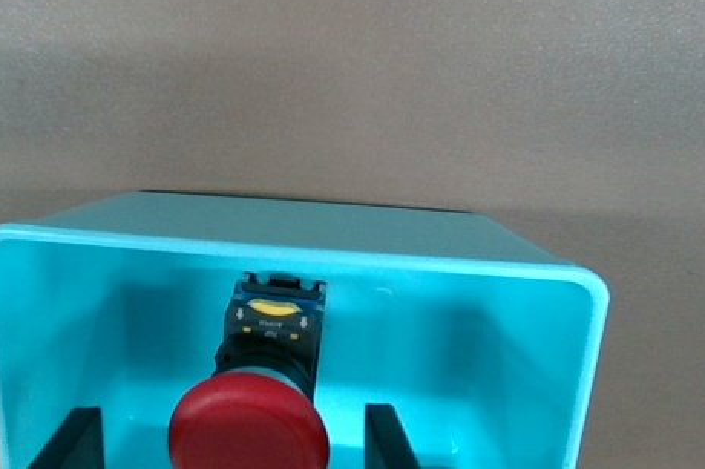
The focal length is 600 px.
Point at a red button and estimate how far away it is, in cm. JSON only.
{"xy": [247, 437], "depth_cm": 13.2}
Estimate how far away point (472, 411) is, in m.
0.201
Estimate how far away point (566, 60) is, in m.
0.178
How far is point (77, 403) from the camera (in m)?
0.185
